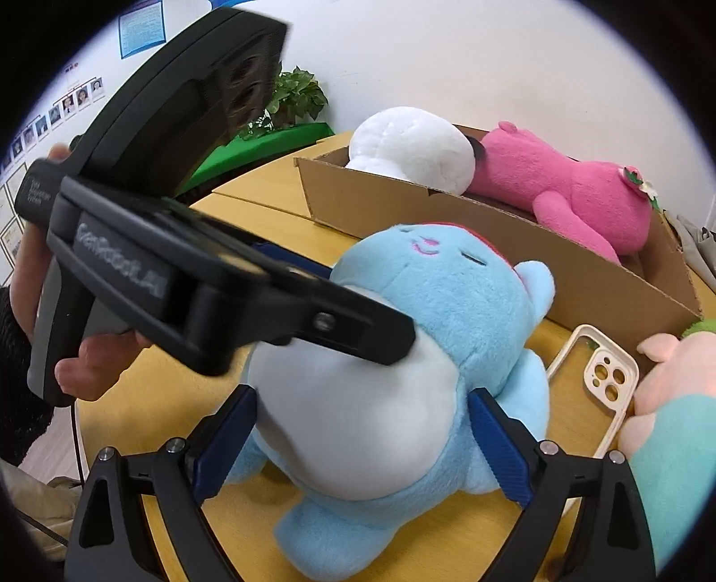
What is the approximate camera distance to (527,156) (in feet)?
0.889

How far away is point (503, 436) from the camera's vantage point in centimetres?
7.5

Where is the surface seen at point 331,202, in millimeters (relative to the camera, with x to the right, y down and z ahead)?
(-30, -119, 285)

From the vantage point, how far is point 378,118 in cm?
26.5

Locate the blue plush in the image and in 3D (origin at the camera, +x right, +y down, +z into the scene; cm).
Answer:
[448, 305], at (3.7, -0.2, 10.9)

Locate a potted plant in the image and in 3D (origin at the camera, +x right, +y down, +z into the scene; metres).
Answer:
(296, 99), at (-0.273, -0.921, 0.920)

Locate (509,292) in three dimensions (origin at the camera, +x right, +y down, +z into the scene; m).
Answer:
(0.069, -0.008, 0.113)

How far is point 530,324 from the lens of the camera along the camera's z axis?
0.397ft

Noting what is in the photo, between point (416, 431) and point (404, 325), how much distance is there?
0.038 m

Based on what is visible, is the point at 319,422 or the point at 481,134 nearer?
the point at 319,422

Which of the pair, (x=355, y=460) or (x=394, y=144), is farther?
(x=394, y=144)

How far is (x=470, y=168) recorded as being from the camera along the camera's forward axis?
270 mm

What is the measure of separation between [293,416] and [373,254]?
0.079 meters

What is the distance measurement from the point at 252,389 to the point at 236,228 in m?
0.075

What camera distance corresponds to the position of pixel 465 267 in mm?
116

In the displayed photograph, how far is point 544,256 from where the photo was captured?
164mm

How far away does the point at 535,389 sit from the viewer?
0.355ft
